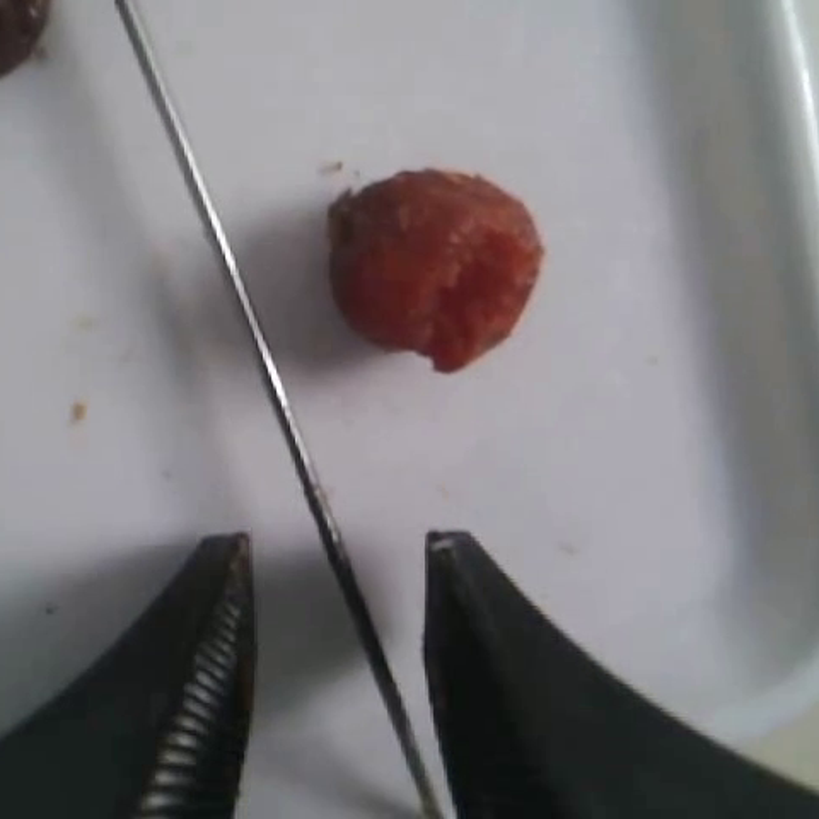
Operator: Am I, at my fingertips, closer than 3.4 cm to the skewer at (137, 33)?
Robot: no
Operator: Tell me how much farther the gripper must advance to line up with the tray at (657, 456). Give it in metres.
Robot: 0.017 m
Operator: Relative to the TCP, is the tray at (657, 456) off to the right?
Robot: yes
